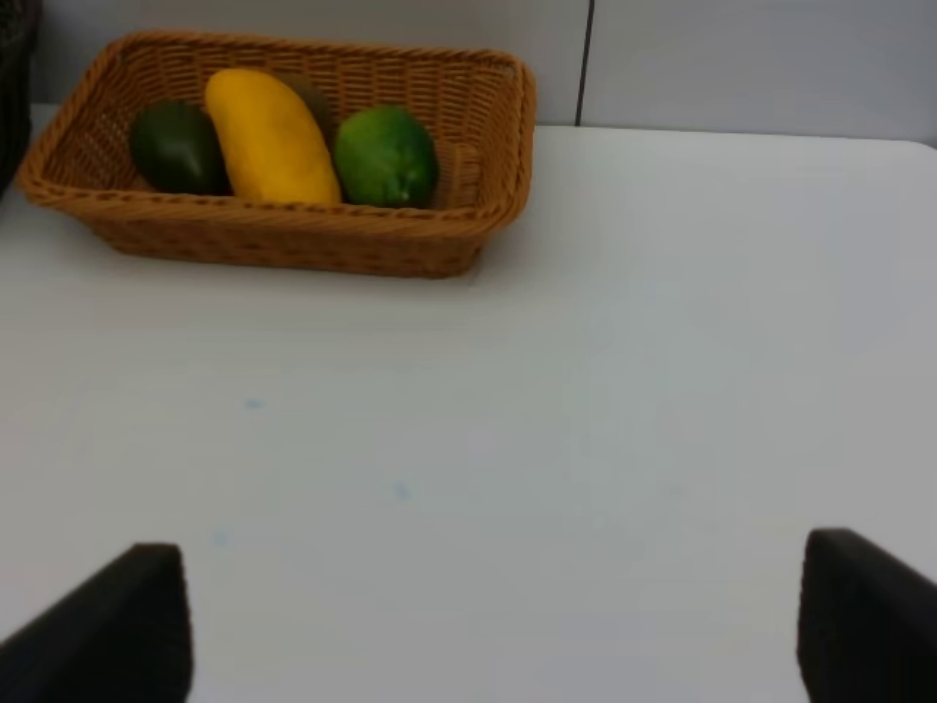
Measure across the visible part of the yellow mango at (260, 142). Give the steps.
Physical span ≈ 5.8 cm
Edges: (225, 155), (316, 124)
Apparent span = √((316 − 225)² + (155 − 124)²) = 96 px
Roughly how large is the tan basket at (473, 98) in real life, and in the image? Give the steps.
Physical span ≈ 28.2 cm
Edges: (39, 139), (530, 168)
Apparent span = √((530 − 39)² + (168 − 139)²) = 492 px
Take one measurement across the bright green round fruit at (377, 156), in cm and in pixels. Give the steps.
Physical span ≈ 6.1 cm
Edges: (334, 156), (435, 156)
Apparent span = 435 − 334 = 101 px
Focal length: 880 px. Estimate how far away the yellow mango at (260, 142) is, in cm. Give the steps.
Distance from the camera = focal length × physical span ÷ apparent span = 880 × 5.8 ÷ 96 = 53.2 cm
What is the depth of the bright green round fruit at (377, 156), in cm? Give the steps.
Distance from the camera = focal length × physical span ÷ apparent span = 880 × 6.1 ÷ 101 = 53.1 cm
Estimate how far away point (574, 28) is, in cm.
60.6
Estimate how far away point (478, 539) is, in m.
0.417
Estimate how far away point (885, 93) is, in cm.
62.7
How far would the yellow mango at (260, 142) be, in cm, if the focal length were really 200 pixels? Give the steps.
Distance from the camera = focal length × physical span ÷ apparent span = 200 × 5.8 ÷ 96 = 12.1 cm
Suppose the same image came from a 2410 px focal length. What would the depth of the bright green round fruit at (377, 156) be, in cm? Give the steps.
Distance from the camera = focal length × physical span ÷ apparent span = 2410 × 6.1 ÷ 101 = 145.6 cm
